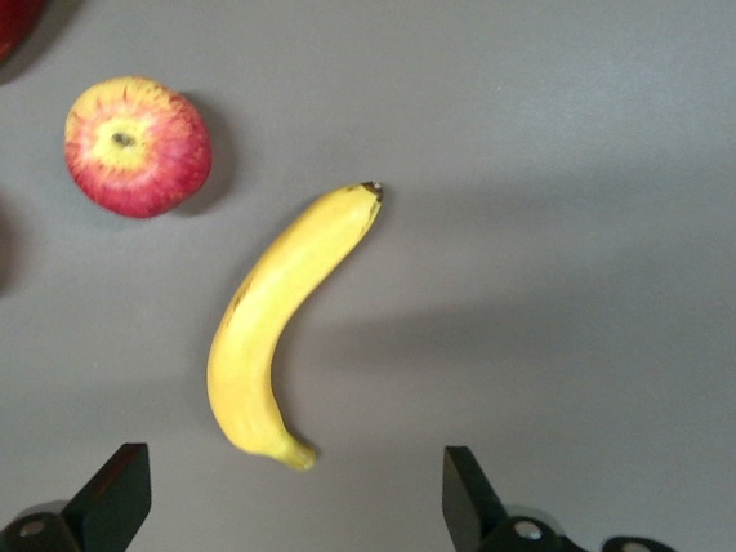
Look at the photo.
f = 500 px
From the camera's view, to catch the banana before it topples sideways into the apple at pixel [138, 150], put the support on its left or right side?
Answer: Left
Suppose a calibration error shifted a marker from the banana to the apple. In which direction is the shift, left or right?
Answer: Left
